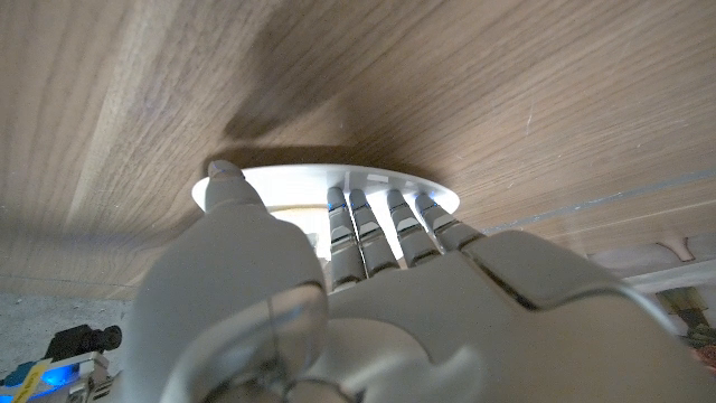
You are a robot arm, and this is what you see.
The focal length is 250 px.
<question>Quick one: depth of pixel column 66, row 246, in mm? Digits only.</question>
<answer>316</answer>
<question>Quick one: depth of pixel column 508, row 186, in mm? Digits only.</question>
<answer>225</answer>
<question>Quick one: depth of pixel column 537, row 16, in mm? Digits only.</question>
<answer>105</answer>
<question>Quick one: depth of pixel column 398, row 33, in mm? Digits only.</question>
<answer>108</answer>
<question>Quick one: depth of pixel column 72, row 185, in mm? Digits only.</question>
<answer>198</answer>
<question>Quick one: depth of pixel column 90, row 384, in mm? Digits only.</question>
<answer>183</answer>
